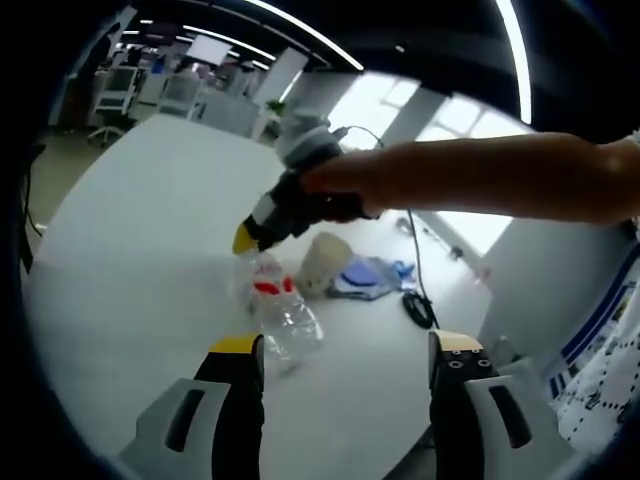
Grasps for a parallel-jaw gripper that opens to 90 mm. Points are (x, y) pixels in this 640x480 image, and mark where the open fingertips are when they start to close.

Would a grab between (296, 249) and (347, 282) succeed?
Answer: Yes

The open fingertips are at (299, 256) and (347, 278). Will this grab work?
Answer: Yes

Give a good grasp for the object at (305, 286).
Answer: [[302, 244], [347, 277]]

